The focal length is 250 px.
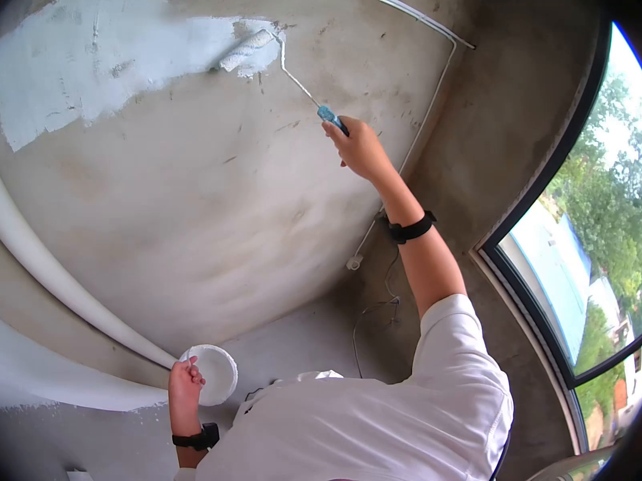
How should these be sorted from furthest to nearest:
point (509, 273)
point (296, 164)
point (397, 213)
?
point (509, 273) → point (296, 164) → point (397, 213)

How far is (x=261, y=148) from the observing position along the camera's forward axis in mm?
531

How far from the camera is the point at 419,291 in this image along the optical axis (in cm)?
39.4

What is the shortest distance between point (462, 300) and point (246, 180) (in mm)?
535

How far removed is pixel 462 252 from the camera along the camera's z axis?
37.60 inches

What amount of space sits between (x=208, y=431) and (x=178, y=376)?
0.133 meters

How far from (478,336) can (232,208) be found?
624 mm

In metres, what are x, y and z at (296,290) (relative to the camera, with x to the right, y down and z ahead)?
(-0.131, 0.270, 1.313)

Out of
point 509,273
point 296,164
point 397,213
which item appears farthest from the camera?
point 509,273

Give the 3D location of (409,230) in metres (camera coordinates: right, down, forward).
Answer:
(0.142, -0.015, 0.380)

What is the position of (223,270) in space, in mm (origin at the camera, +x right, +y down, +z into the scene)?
(-351, 110, 843)

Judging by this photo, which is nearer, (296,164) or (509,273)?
(296,164)

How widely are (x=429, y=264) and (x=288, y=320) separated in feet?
4.287

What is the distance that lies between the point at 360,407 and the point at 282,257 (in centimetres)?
78.9

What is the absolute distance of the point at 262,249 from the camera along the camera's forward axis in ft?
2.837

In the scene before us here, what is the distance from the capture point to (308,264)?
1.182 meters

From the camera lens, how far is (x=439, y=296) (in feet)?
1.228

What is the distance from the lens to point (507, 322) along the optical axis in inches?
30.98

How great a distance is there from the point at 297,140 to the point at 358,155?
0.258m

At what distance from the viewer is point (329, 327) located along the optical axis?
1.634 meters

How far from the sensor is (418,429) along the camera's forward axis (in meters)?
0.182
